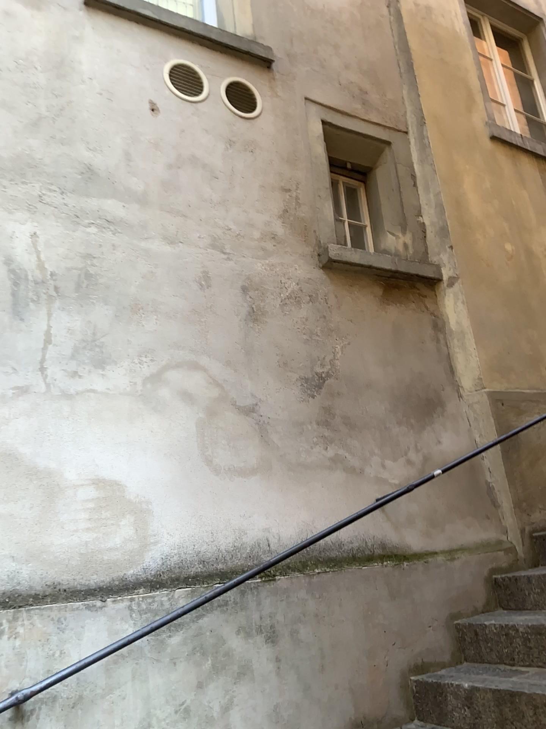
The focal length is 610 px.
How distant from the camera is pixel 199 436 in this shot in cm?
256

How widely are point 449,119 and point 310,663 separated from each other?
345 centimetres

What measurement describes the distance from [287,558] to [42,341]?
1292mm

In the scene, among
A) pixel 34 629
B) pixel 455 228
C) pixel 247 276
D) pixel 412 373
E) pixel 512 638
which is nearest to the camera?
pixel 34 629

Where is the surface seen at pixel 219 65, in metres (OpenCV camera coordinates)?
(-0.30, -1.62, 3.33)

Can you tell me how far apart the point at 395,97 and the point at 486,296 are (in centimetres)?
151

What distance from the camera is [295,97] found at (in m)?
3.58

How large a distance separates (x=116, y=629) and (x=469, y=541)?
67.1 inches

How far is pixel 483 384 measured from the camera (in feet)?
11.0

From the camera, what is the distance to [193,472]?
2467 mm

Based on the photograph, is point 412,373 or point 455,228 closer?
point 412,373

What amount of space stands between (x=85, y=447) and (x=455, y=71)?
146 inches

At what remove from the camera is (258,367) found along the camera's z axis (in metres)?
2.86

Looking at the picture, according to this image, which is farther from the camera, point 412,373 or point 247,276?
point 412,373

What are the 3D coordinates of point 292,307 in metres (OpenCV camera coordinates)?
(0.10, -0.28, 3.11)

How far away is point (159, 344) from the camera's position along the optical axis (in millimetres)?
2648

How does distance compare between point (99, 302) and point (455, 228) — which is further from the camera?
point (455, 228)

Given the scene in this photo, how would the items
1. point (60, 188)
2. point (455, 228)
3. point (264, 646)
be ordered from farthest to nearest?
1. point (455, 228)
2. point (60, 188)
3. point (264, 646)

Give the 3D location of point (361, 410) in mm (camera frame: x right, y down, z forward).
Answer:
(433, 236, 3027)

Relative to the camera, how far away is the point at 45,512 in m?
2.12

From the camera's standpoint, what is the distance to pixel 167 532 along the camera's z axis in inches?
90.4

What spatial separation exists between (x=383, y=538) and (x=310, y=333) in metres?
1.05

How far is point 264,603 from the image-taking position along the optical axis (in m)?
2.30
